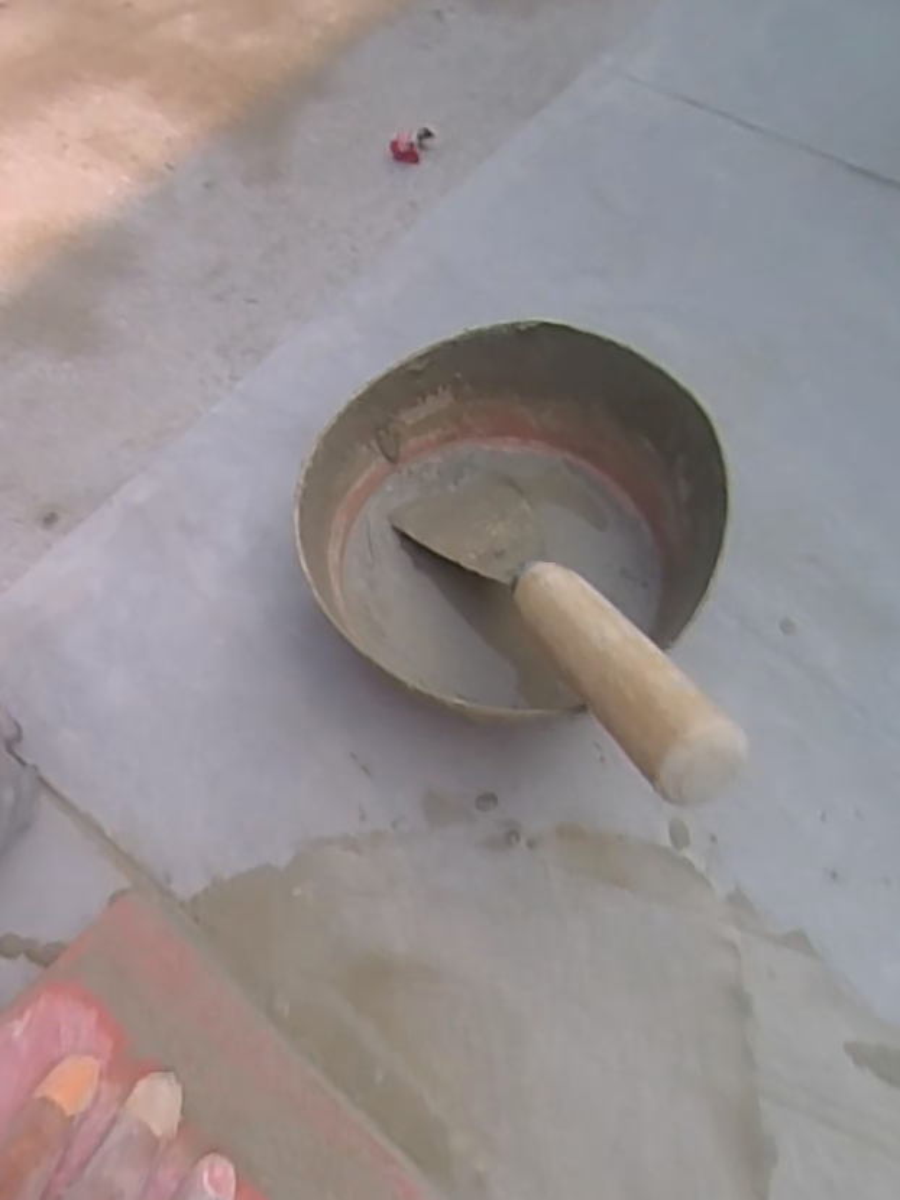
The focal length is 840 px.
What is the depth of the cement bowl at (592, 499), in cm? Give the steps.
Edges: (294, 521), (727, 521)
Actual size ~ 20.5 cm
Apparent size = 727 - 294 = 433 px
Depth = focal length * actual size / apparent size = 840 * 20.5 / 433 = 39.8 cm
